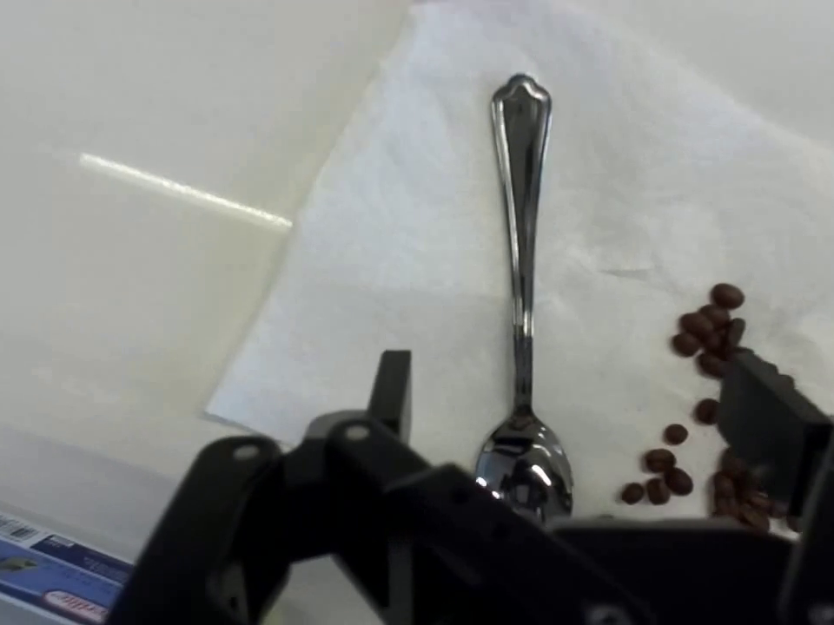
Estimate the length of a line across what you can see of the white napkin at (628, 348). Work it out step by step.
Real size ≈ 15.2 cm
Edges: (576, 499), (718, 90)
Apparent size = √((718 − 576)² + (499 − 90)²) = 433 px
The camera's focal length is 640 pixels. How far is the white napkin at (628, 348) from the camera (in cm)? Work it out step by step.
Depth = focal length × real size / apparent size = 640 × 15.2 / 433 = 22.5 cm
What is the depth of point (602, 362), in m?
0.23
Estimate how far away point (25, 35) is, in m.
0.22
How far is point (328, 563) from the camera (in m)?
0.25
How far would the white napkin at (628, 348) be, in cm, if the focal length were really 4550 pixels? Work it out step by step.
Depth = focal length × real size / apparent size = 4550 × 15.2 / 433 = 159.7 cm
